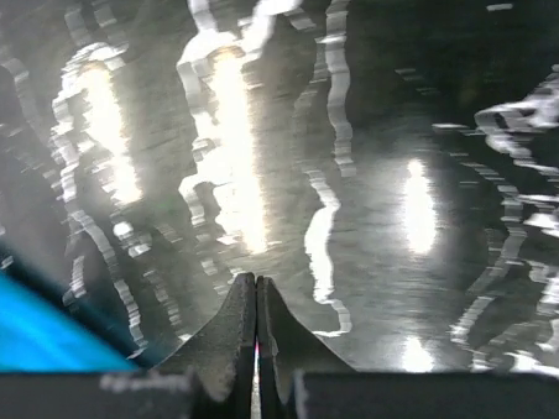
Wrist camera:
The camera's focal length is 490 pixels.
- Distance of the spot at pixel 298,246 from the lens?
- Looks like 20.1 cm.
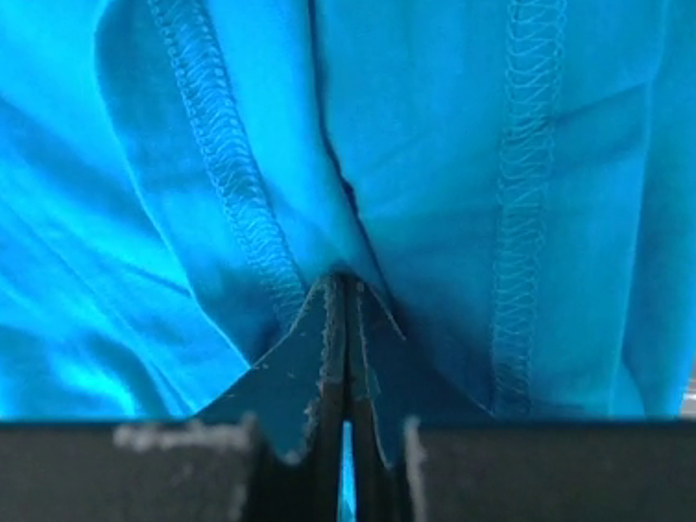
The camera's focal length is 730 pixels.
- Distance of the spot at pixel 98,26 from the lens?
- Looks like 12.3 cm.
